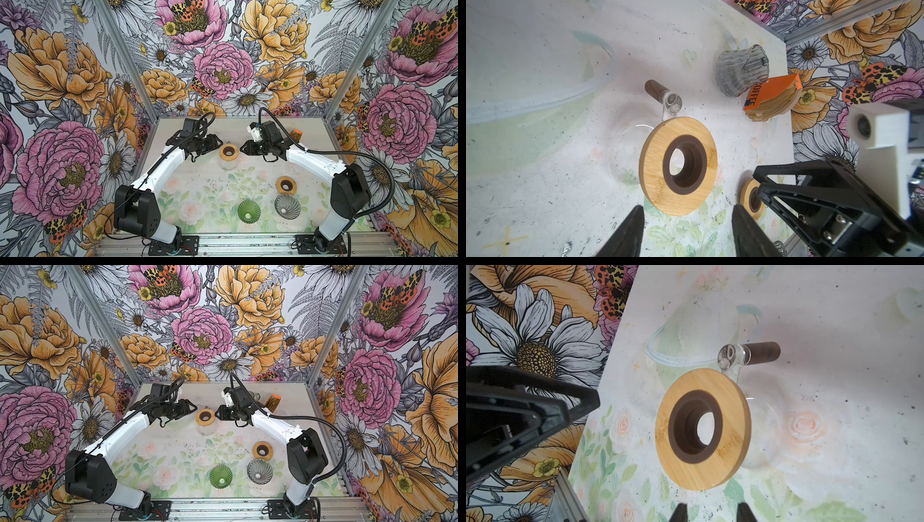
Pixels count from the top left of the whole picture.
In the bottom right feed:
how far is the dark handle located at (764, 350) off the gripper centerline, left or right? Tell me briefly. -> 0.060 metres to the right, approximately.
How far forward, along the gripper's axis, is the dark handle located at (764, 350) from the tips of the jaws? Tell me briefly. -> 0.148 metres more.
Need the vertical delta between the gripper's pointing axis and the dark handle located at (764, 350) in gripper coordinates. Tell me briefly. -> Offset is 0.044 metres up.
